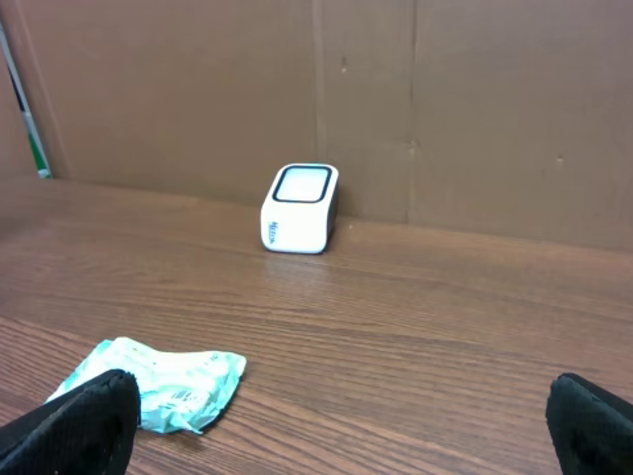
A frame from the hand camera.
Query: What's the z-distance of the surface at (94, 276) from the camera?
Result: It's roughly 54.6 cm from the lens.
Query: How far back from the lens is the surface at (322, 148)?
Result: Roughly 66.4 cm from the viewpoint.
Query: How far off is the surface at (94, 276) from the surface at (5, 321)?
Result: Somewhere around 10.2 cm.
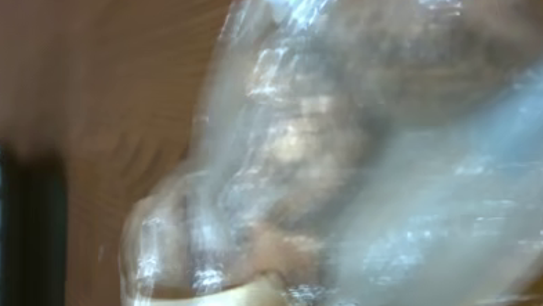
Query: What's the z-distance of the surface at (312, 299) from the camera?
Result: It's roughly 12.6 cm from the lens.
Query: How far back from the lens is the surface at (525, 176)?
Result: Roughly 8.4 cm from the viewpoint.
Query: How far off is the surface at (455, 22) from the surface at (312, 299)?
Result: Somewhere around 8.2 cm.
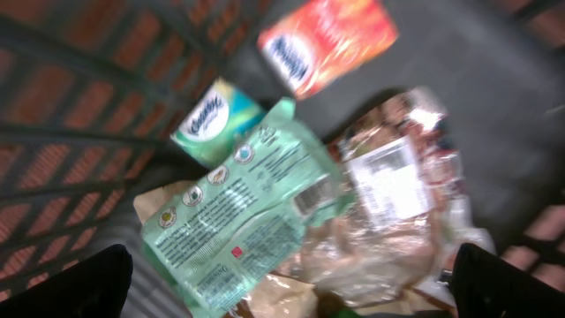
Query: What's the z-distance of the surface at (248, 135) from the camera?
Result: It's roughly 16.8 cm from the lens.
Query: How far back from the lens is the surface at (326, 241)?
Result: Roughly 19.4 cm from the viewpoint.
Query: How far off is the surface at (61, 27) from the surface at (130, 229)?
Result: Somewhere around 17.0 cm.
